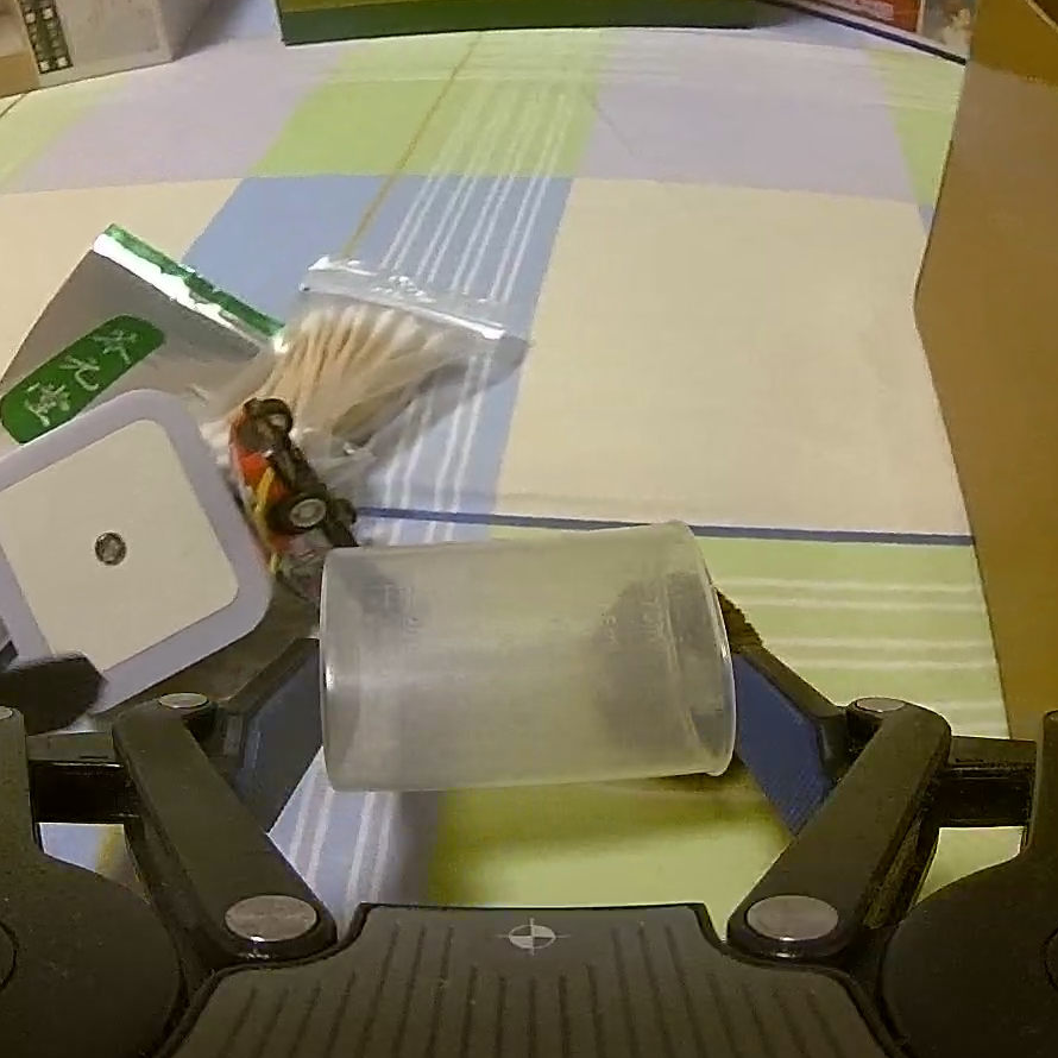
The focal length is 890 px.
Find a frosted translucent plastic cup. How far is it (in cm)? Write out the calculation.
Position in the image: (548, 659)
Edges: (519, 540), (532, 782)
Apparent size = √((532 − 519)² + (782 − 540)²) = 242 px
True size ≈ 4.0 cm
Depth = focal length × true size ÷ apparent size = 890 × 4.0 ÷ 242 = 14.7 cm
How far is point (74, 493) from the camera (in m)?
0.189
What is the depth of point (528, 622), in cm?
13.9
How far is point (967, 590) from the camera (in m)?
0.215
